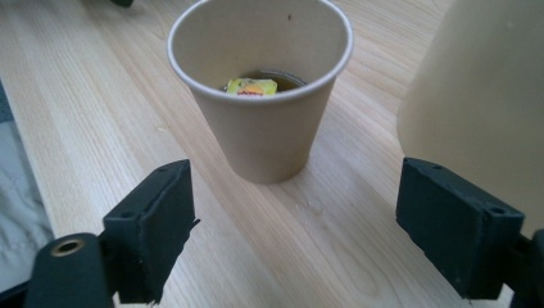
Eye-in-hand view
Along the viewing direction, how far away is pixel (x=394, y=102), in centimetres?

20.0 centimetres from the camera.

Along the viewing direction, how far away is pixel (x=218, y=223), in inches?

I'd estimate 6.1 inches.

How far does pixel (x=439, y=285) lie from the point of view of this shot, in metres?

Around 0.136 metres.

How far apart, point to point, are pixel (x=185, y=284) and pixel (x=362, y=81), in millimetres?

It's about 179 millimetres.

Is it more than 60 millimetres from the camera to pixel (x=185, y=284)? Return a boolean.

true

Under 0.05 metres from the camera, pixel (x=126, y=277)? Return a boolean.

false

